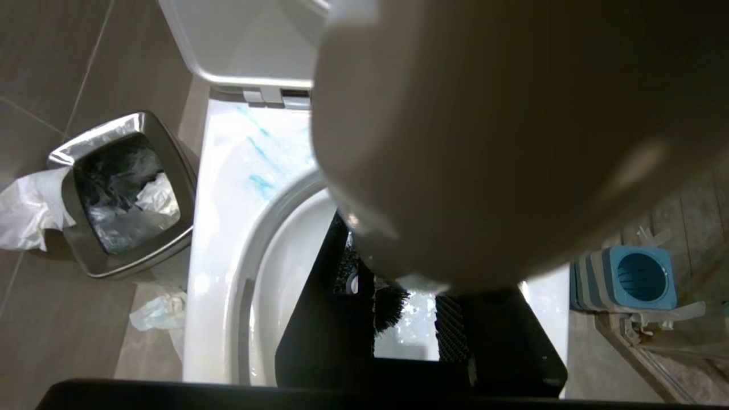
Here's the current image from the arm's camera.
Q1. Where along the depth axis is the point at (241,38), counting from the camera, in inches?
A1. 13.0 inches

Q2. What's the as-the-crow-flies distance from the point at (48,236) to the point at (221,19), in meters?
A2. 0.437 meters

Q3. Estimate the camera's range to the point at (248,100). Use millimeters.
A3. 407 millimeters

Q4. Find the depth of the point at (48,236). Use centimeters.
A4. 51.9 centimeters

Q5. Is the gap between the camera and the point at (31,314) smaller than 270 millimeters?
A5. No

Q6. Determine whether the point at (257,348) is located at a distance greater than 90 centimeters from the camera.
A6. No

